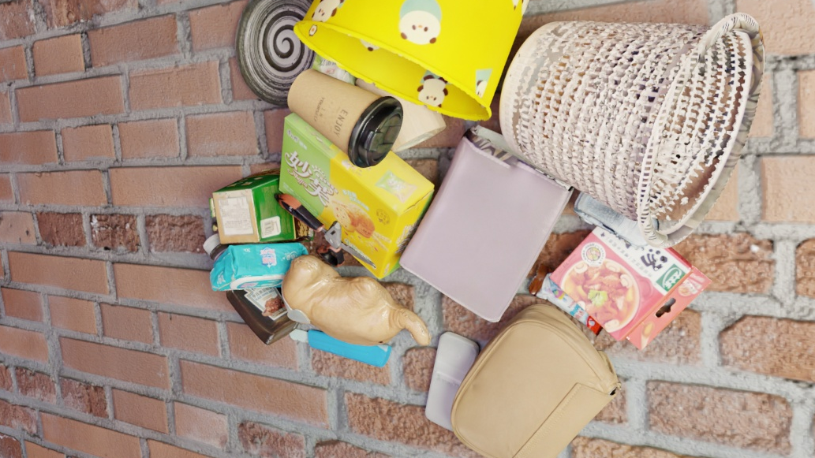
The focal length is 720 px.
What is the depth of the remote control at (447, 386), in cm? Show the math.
Opposite edges: (462, 335), (433, 422)
Physical size across the line of sight ≈ 12.5 cm
Apparent size = √((462 − 433)² + (422 − 335)²) = 92 px
Depth = focal length × physical size ÷ apparent size = 720 × 12.5 ÷ 92 = 97.8 cm
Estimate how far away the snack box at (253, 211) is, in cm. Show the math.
Opposite edges: (213, 227), (307, 228)
Physical size across the line of sight ≈ 14.0 cm
Apparent size = √((307 − 213)² + (228 − 227)²) = 94 px
Depth = focal length × physical size ÷ apparent size = 720 × 14.0 ÷ 94 = 107.2 cm
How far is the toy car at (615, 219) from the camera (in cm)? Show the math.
Opposite edges: (574, 203), (648, 244)
Physical size across the line of sight ≈ 9.1 cm
Apparent size = √((648 − 574)² + (244 − 203)²) = 85 px
Depth = focal length × physical size ÷ apparent size = 720 × 9.1 ÷ 85 = 77.1 cm
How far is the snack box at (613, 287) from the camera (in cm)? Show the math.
Opposite edges: (573, 249), (676, 316)
Physical size across the line of sight ≈ 13.7 cm
Apparent size = √((676 − 573)² + (316 − 249)²) = 123 px
Depth = focal length × physical size ÷ apparent size = 720 × 13.7 ÷ 123 = 80.2 cm
